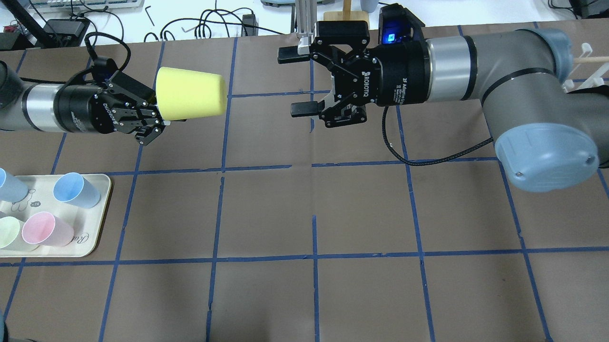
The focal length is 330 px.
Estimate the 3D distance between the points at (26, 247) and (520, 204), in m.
1.205
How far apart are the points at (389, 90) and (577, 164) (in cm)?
19.2
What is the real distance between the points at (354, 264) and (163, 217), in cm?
48.8
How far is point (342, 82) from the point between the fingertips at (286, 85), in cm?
7.3
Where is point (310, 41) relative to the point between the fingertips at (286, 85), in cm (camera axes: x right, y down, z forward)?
3.1, -3.3, -6.1
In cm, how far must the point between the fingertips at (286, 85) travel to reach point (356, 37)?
11.2
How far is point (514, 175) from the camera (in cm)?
32.6
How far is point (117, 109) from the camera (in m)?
0.494
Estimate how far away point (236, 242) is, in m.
0.810
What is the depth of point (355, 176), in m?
0.864
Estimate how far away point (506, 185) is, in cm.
83.2
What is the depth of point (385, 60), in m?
0.377
